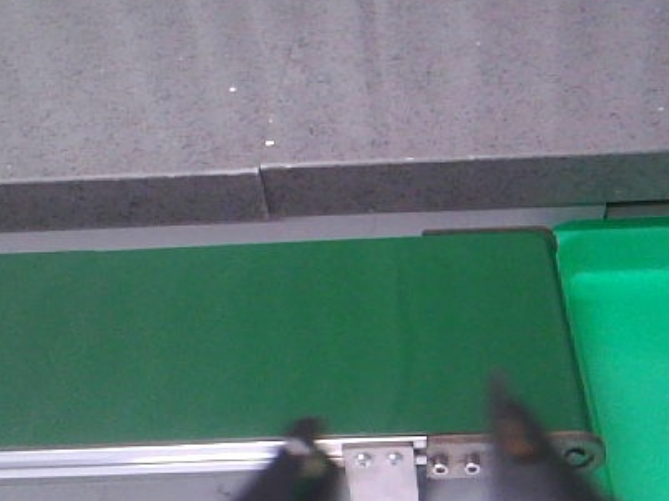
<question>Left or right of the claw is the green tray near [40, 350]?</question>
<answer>left</answer>
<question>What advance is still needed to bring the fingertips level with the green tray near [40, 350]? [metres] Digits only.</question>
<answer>0.292</answer>
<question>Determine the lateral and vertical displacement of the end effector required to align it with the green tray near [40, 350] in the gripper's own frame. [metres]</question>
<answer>left: 0.194, down: 0.133</answer>
